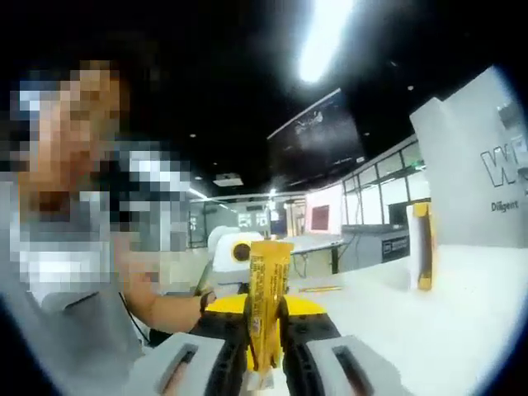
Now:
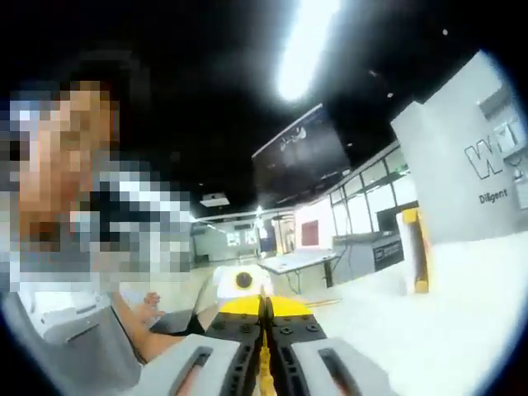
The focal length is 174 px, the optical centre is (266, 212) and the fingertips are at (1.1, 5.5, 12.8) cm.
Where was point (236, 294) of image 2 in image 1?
[232, 267]
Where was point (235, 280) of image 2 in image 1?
[232, 252]
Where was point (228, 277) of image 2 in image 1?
[225, 248]
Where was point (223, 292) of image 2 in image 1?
[220, 265]
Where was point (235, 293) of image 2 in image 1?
[231, 266]
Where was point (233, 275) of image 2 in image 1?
[231, 246]
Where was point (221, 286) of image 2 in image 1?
[217, 258]
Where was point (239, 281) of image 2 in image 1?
[237, 253]
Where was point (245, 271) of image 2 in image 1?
[244, 243]
